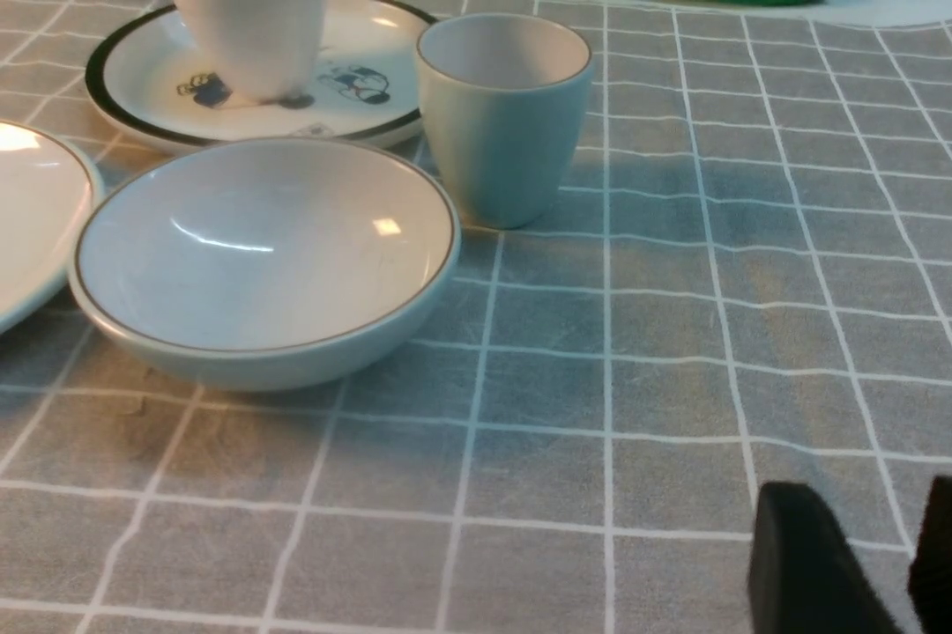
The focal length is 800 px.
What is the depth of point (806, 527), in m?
0.097
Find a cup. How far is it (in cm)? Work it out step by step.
Location: (503, 64)
Edge pixels: (422, 121), (583, 121)
Apparent span = 583 - 422 = 161 px
Real span ≈ 6.7 cm
Distance = focal length · real span / apparent span = 800 · 6.7 / 161 = 33.3 cm
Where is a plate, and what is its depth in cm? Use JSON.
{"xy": [162, 98], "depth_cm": 41.7}
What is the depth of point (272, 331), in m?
0.311
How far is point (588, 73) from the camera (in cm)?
32.4
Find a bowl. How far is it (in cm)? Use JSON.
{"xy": [264, 261], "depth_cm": 32.9}
